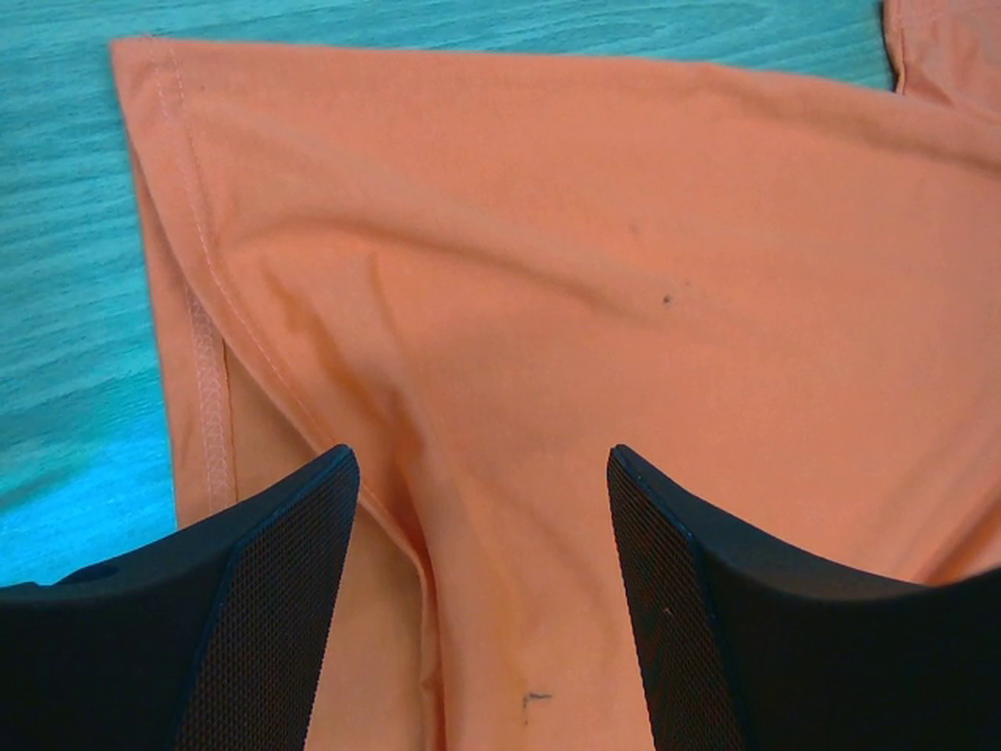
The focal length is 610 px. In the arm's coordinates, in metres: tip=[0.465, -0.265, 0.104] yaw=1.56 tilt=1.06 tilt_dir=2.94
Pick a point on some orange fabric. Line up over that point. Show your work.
Orange fabric: at (480, 269)
Where the gripper would land: (418, 458)
Error right in the picture: about 0.024 m
Error up in the picture: about 0.075 m
Picture right, in the arm's axes = (cos(yaw), sin(yaw)) = (cos(1.56), sin(1.56)) = (0.011, 1.000)
Picture up, in the arm's axes = (-sin(yaw), cos(yaw)) = (-1.000, 0.011)
Move = error right * picture right + error up * picture up = 0.024 * (0.011, 1.000) + 0.075 * (-1.000, 0.011) = (-0.075, 0.025) m
New position = tip + move = (0.465, -0.265) + (-0.075, 0.025) = (0.390, -0.240) m
Length of the move = sqrt((-0.075)^2 + 0.025^2) = 0.079 m
Lined up to begin with (within 0.02 m)? 0.079 >= 0.02, so no
